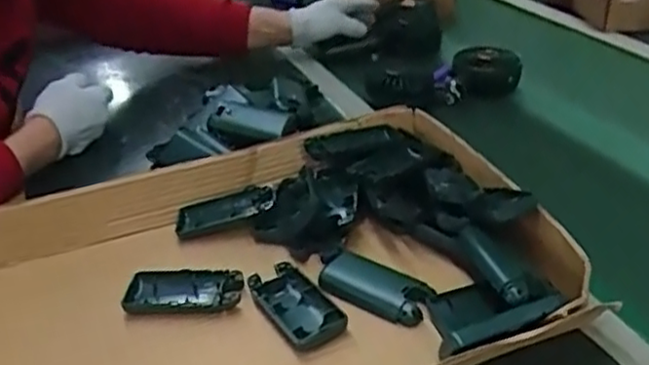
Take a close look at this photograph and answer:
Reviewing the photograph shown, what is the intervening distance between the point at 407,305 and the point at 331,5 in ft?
2.051

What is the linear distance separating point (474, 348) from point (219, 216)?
0.292 meters

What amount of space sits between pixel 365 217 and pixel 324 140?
11.5cm

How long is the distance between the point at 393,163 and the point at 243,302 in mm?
187

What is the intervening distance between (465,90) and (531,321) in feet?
1.531

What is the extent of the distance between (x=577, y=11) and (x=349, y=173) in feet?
2.263

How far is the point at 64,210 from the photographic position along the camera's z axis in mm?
606

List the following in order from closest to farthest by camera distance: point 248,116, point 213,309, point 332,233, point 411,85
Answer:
point 213,309, point 332,233, point 248,116, point 411,85

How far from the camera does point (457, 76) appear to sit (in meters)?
0.882

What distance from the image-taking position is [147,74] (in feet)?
3.281

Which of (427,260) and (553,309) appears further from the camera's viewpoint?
(427,260)

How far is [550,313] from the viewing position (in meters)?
0.447

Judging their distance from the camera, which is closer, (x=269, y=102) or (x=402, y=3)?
(x=269, y=102)

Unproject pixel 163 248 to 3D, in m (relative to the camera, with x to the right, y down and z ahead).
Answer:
(-0.147, 0.060, 0.620)

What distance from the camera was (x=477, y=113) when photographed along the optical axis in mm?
893

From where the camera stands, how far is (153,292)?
56.5cm

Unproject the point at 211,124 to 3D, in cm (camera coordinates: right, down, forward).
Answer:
(-12.3, -6.4, 74.4)

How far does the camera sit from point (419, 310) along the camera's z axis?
0.512 metres

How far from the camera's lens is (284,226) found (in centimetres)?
59.2

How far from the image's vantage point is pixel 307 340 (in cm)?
49.4

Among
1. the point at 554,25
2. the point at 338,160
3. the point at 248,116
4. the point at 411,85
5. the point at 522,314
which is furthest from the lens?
the point at 554,25

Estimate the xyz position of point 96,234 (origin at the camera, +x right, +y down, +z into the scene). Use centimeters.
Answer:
(-21.1, 4.8, 62.9)
